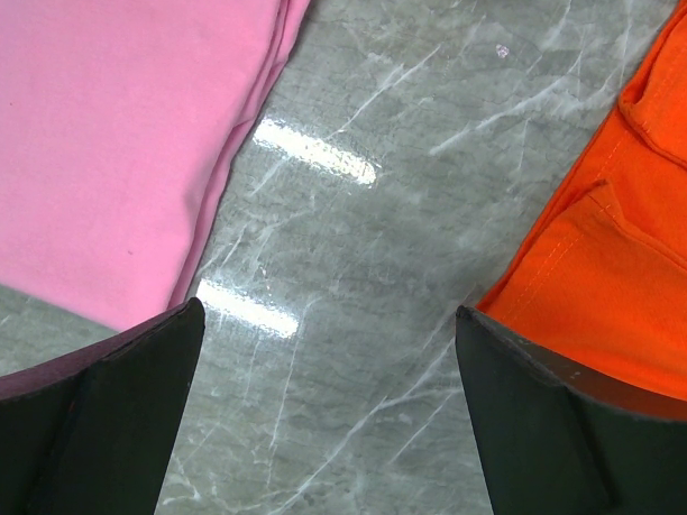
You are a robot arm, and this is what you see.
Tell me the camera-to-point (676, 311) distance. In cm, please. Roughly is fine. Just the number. 24
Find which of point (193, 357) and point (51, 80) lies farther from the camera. point (51, 80)
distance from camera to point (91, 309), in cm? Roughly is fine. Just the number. 23
